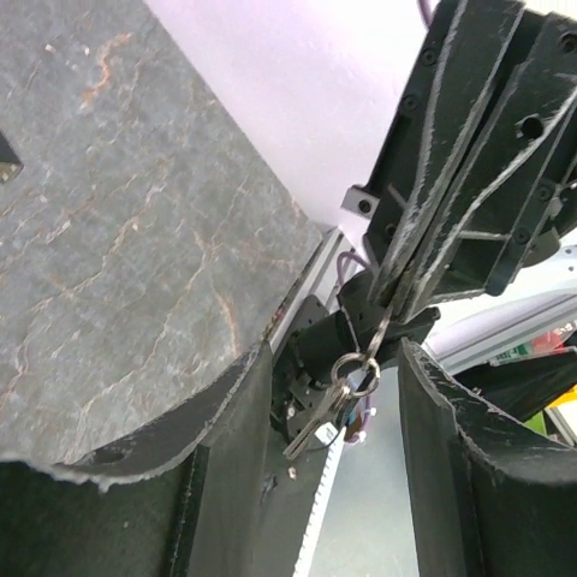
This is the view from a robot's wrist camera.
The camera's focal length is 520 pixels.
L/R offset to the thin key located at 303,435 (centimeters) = left by 3
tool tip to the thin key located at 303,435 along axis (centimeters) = 12
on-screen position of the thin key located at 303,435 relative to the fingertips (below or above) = below
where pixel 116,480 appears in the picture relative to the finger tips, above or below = below
